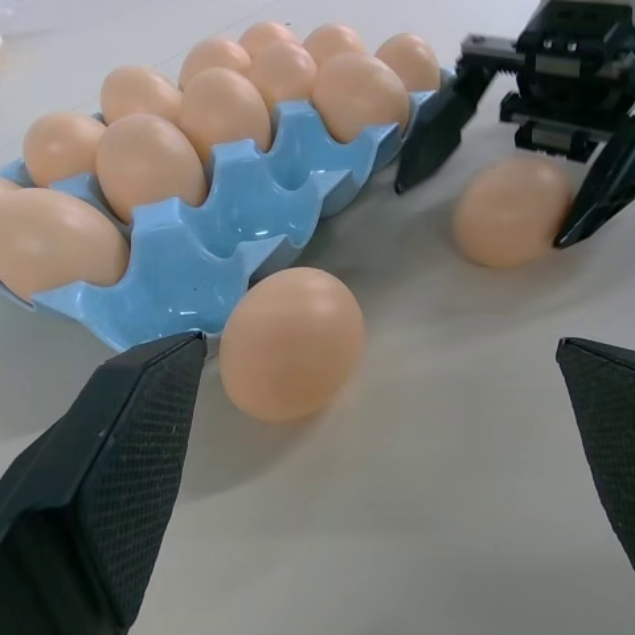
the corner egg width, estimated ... 4 cm
